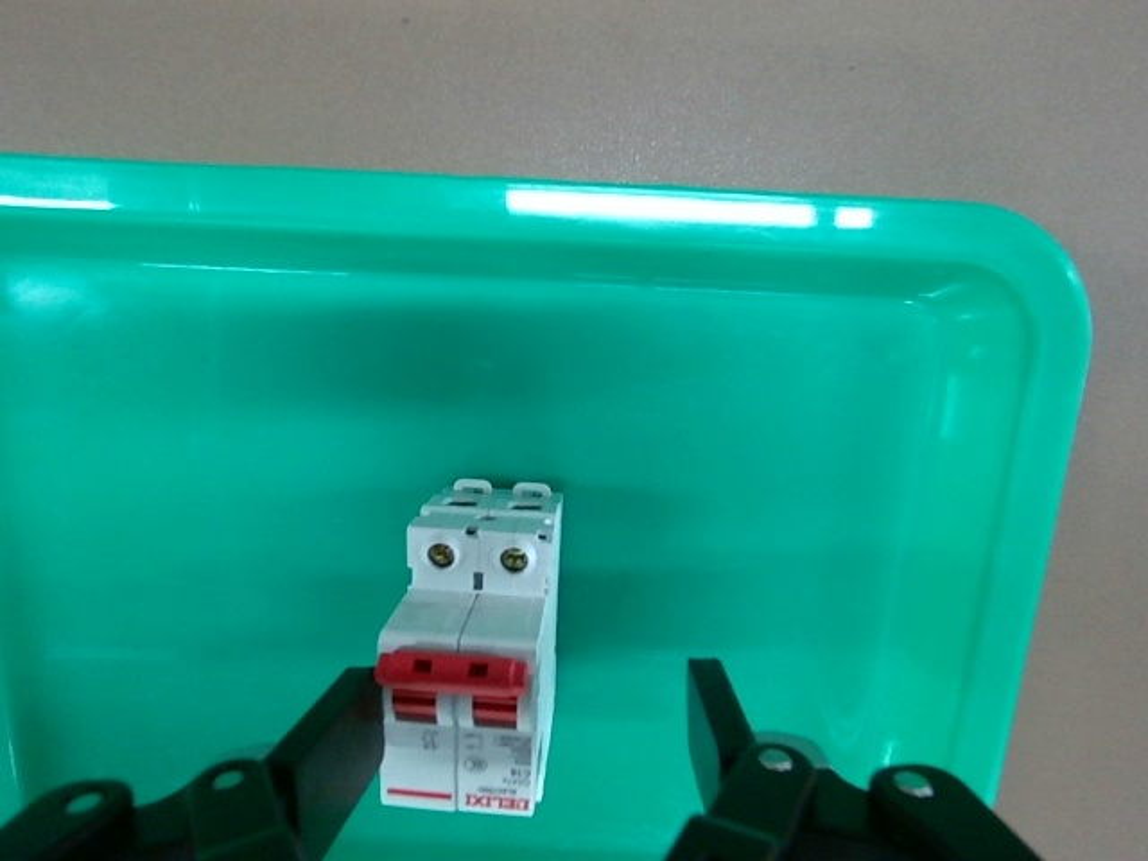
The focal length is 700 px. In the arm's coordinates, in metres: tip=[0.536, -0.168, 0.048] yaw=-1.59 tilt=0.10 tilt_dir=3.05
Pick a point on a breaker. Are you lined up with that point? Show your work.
Breaker: at (472, 648)
Where the gripper would land: (532, 685)
Offset right in the image ≈ -0.012 m
Offset up in the image ≈ 0.016 m
Image right, in the arm's axes = (cos(yaw), sin(yaw)) = (cos(-1.59), sin(-1.59)) = (-0.019, -1.000)
Image up, in the arm's axes = (-sin(yaw), cos(yaw)) = (1.000, -0.019)
Move = offset right × image right + offset up × image up = -0.012 × (-0.019, -1.000) + 0.016 × (1.000, -0.019) = (0.016, 0.012) m
Goal = tip + move = (0.536, -0.168) + (0.016, 0.012) = (0.552, -0.156) m
Length of the move = √(0.016² + 0.012²) = 0.02000 m
Lined up (within 0.02 m)? 0.02000 ≥ 0.02, so no
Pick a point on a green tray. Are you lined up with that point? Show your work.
Green tray: at (861, 469)
Where the gripper would land: (532, 685)
Offset right in the image ≈ 0.096 m
Offset up in the image ≈ 0.038 m
Image right, in the arm's axes = (cos(yaw), sin(yaw)) = (cos(-1.59), sin(-1.59)) = (-0.019, -1.000)
Image up, in the arm's axes = (-sin(yaw), cos(yaw)) = (1.000, -0.019)
Move = offset right × image right + offset up × image up = 0.096 × (-0.019, -1.000) + 0.038 × (1.000, -0.019) = (0.036, -0.097) m
Goal = tip + move = (0.536, -0.168) + (0.036, -0.097) = (0.572, -0.265) m
Length of the move = √(0.036² + (-0.097)²) = 0.103 m
Lined up (within 0.02 m)? 0.103 ≥ 0.02, so no
